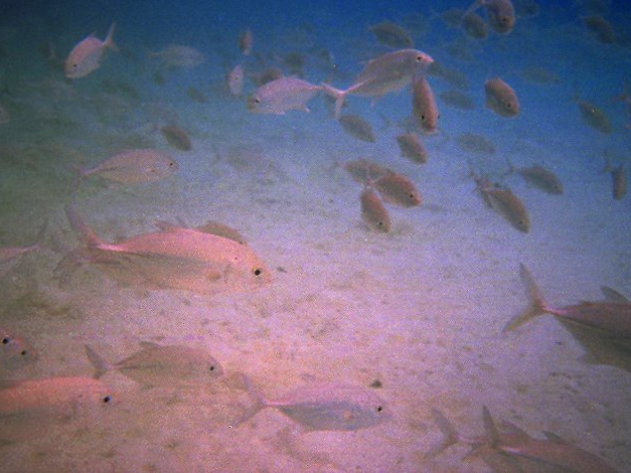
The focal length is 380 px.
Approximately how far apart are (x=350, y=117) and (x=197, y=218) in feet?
10.9

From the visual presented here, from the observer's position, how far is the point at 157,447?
250 cm

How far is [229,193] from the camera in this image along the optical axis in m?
7.32

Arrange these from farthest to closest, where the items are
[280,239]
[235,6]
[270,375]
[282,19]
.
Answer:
1. [235,6]
2. [282,19]
3. [280,239]
4. [270,375]

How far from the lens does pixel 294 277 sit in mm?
4854

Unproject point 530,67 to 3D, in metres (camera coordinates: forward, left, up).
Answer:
(13.04, -7.45, 5.83)

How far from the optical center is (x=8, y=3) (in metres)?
21.4

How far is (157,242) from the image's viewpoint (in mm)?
2655

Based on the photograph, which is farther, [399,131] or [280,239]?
[399,131]

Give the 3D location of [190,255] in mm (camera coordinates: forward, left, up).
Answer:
(2606, 868, -130)

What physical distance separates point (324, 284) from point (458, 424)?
2231 mm

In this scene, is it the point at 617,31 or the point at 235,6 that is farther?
the point at 235,6

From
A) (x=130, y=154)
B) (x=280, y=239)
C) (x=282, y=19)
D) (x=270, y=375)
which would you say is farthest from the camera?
(x=282, y=19)

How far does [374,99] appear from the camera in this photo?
511 centimetres

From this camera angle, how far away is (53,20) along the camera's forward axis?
24.0 m

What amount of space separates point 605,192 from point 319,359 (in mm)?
11541

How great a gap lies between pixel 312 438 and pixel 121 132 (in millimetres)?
9316

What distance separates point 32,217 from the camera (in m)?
5.04

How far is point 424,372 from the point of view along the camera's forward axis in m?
3.63

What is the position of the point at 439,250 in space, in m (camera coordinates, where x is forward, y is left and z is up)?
(6.31, -2.08, -0.23)

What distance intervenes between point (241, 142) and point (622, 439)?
9988 millimetres

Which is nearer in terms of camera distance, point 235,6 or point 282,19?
point 282,19

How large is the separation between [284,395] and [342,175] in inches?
283
